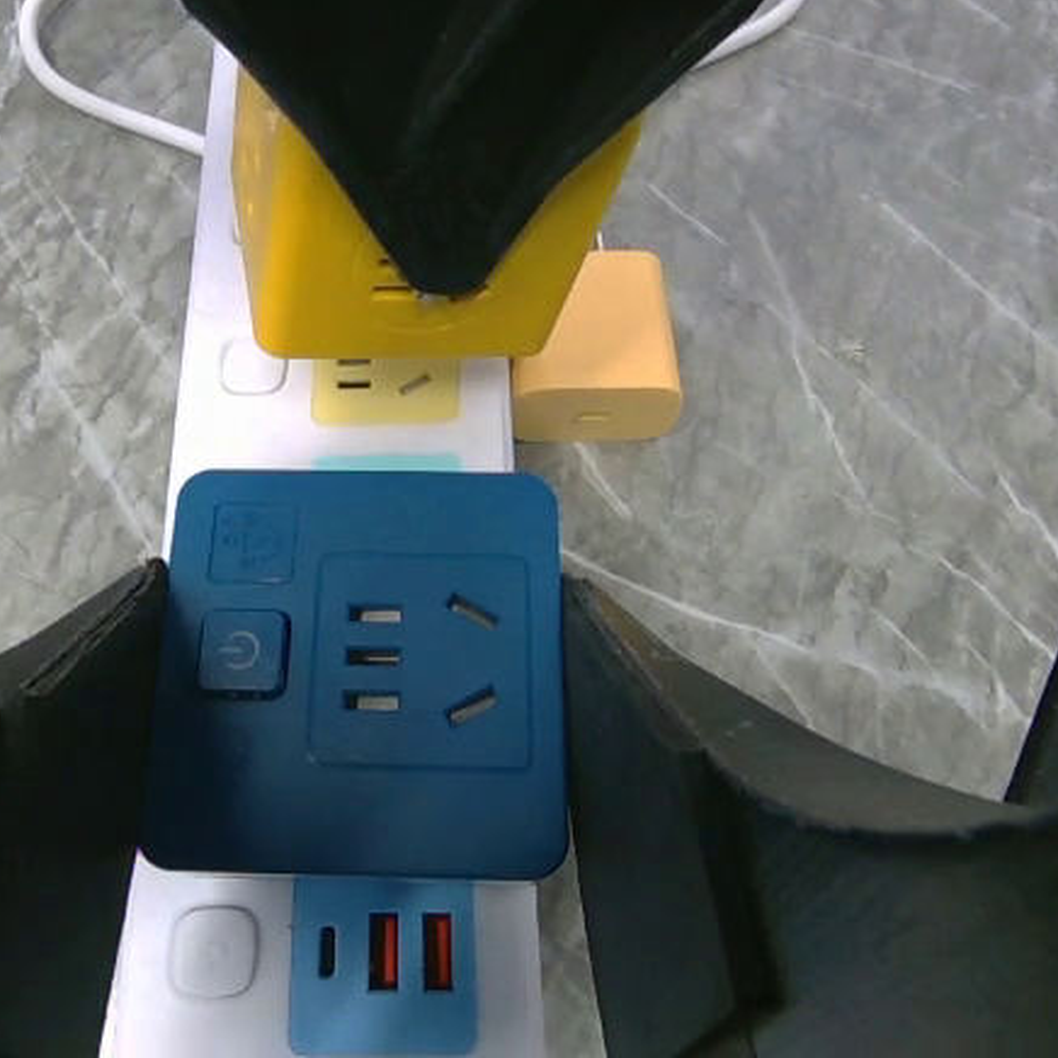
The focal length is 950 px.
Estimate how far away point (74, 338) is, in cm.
27.1
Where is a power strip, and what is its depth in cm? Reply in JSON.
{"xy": [200, 986], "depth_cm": 17.0}
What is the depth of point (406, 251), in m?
0.15
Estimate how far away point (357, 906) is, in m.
0.14
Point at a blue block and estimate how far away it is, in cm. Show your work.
Location: (404, 748)
Edge pixels: (158, 672), (561, 678)
Apparent size = √((561 − 158)² + (678 − 672)²) = 403 px
Actual size ≈ 5.7 cm
Distance from the camera = focal length × actual size ÷ apparent size = 950 × 5.7 ÷ 403 = 13.4 cm
